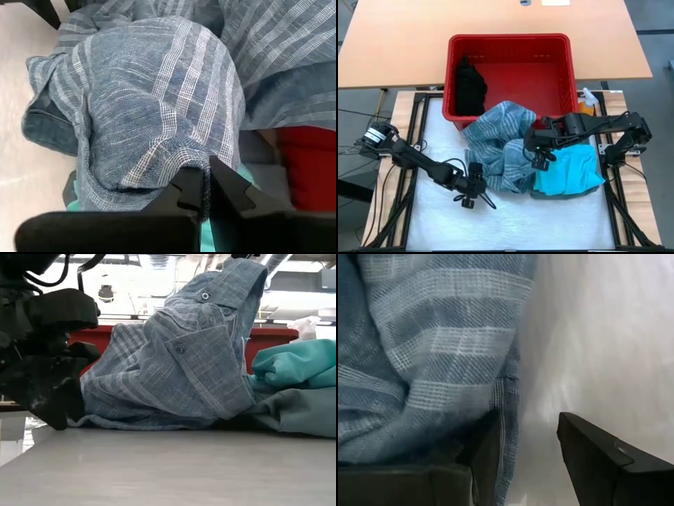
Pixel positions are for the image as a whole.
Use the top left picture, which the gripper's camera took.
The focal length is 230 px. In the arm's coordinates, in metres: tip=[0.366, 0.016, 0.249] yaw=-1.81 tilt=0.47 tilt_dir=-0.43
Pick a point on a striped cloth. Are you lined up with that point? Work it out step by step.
Striped cloth: pixel (193, 164)
Where the gripper would land: (171, 155)
Error right in the picture ≈ -0.008 m (measured parallel to the ground, though from here the point appears right of the landing spot)
Error up in the picture ≈ 0.001 m
Picture right, in the arm's axes = (cos(yaw), sin(yaw)) = (cos(-1.81), sin(-1.81)) = (-0.237, -0.972)
Picture up, in the arm's axes = (-sin(yaw), cos(yaw)) = (0.972, -0.237)
Move = error right × picture right + error up × picture up = -0.008 × (-0.237, -0.972) + 0.001 × (0.972, -0.237) = (0.003, 0.008) m
New position = tip + move = (0.366, 0.016) + (0.003, 0.008) = (0.369, 0.024) m
Length of the move = √(0.003² + 0.008²) = 0.009 m
Lined up (within 0.02 m)? 0.009 < 0.02, so yes
